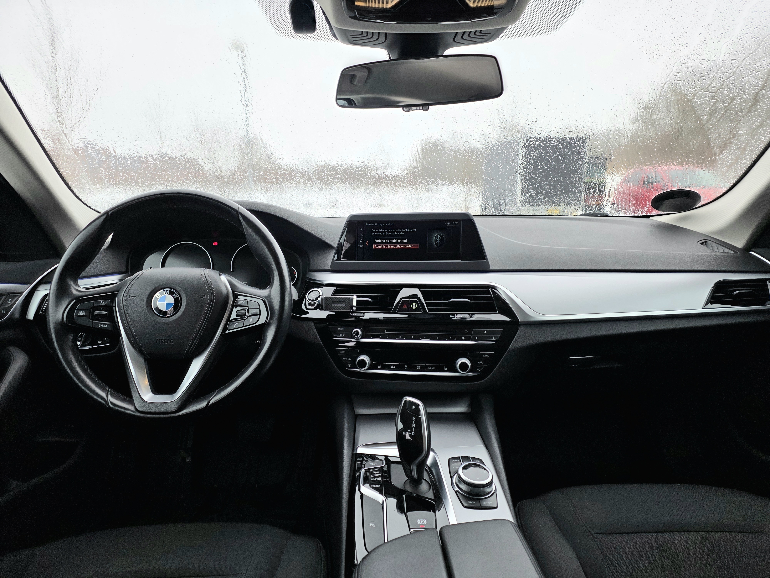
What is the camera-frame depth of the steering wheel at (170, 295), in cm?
83.0
